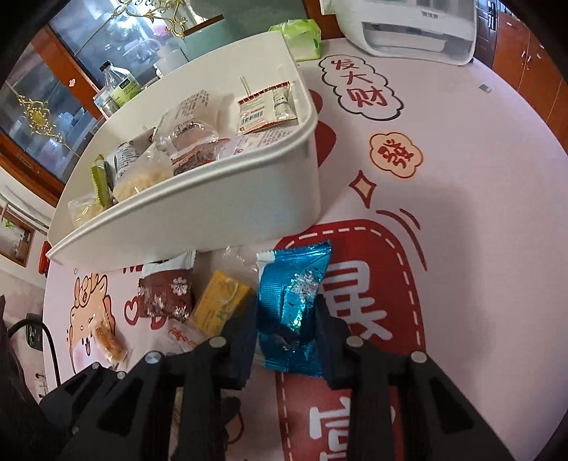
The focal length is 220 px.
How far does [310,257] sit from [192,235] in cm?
7.6

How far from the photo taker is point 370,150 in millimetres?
167

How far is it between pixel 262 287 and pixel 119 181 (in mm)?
158

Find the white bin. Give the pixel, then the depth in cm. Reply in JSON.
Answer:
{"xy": [227, 209], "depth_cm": 10.8}

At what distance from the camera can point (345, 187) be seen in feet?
0.523

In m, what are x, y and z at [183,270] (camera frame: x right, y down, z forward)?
(-0.075, 0.019, 0.147)

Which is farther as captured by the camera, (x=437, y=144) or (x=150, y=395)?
(x=437, y=144)

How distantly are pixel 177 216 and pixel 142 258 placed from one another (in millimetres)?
94

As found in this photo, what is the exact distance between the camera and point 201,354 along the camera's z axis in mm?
69

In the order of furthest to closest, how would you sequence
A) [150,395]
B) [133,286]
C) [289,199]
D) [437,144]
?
[133,286]
[437,144]
[289,199]
[150,395]

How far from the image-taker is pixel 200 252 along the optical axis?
0.162m

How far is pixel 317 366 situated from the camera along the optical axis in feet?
0.348

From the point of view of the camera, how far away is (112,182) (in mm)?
184

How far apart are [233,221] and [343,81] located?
0.252 metres

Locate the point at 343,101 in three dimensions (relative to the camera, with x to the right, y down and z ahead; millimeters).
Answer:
(66, -163, 202)

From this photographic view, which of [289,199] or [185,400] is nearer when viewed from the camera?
[185,400]

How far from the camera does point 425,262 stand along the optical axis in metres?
0.123

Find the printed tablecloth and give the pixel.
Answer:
(479,220)

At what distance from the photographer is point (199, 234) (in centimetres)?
13.2

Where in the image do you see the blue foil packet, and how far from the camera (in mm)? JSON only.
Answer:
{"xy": [293, 312], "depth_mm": 108}
